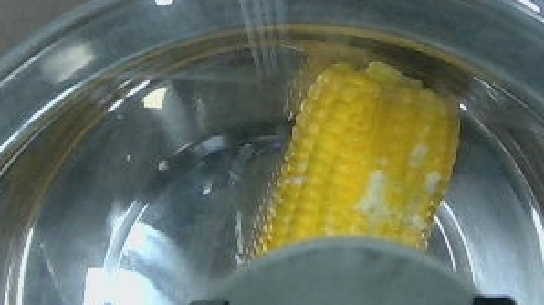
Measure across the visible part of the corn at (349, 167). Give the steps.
Actual size ≈ 5.1 cm
Endpoints: (286, 147), (443, 198)
Apparent size = √((443 − 286)² + (198 − 147)²) = 165 px
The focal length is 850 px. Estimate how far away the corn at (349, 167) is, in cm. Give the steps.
Depth = focal length × actual size ÷ apparent size = 850 × 5.1 ÷ 165 = 26.3 cm
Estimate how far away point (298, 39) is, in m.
0.240
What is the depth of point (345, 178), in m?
0.253
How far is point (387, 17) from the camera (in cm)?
22.3
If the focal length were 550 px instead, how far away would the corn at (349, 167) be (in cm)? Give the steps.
Depth = focal length × actual size ÷ apparent size = 550 × 5.1 ÷ 165 = 17.0 cm
